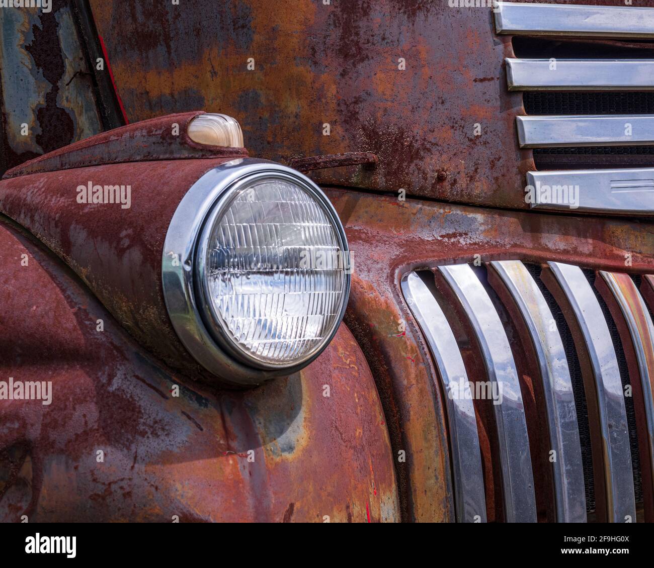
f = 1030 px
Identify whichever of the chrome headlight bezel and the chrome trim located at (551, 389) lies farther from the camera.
The more distant is the chrome trim.
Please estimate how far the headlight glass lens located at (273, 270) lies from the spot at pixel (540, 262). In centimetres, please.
My estimate is 42.5 cm.
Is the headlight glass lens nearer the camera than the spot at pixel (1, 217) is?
yes
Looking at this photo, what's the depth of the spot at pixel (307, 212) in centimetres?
Depth: 96.4 cm.
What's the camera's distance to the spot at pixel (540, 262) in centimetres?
Somewhere near 122.7 cm.
